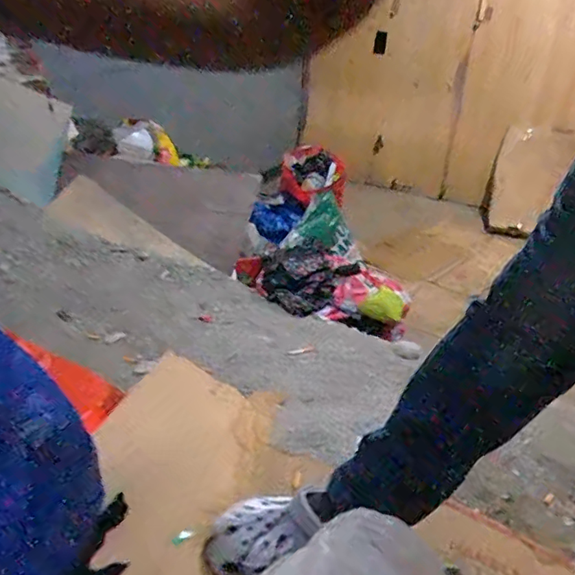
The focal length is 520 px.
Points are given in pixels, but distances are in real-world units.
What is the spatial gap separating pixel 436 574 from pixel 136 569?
41.3 centimetres

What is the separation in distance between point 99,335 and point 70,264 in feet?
1.052

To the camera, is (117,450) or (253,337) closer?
(117,450)

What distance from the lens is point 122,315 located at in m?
1.309

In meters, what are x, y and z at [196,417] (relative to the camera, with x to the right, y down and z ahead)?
(-0.153, 0.220, 0.882)

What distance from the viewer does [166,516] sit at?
686 mm

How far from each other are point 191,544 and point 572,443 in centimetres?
71.4

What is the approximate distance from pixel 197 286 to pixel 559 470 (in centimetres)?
94.8

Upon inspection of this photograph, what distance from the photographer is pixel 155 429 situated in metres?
0.819

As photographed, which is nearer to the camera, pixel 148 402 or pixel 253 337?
pixel 148 402

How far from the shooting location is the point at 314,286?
1.369 metres

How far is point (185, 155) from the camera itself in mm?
2426

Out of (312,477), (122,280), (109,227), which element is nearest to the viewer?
(312,477)

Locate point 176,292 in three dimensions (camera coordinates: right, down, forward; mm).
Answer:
(-295, 12, 1380)

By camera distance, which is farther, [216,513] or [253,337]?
[253,337]

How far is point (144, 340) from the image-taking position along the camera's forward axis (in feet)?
3.928

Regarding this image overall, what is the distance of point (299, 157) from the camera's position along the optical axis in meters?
2.286

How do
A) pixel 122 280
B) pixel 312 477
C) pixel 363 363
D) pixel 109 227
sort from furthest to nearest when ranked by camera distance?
1. pixel 109 227
2. pixel 122 280
3. pixel 363 363
4. pixel 312 477

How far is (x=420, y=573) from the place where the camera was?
2.412 feet

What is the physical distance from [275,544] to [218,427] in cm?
25.0

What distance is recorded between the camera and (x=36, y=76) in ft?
4.510

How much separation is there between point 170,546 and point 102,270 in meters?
0.882

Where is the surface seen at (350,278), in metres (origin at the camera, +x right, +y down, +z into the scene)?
(0.175, -0.025, 1.431)
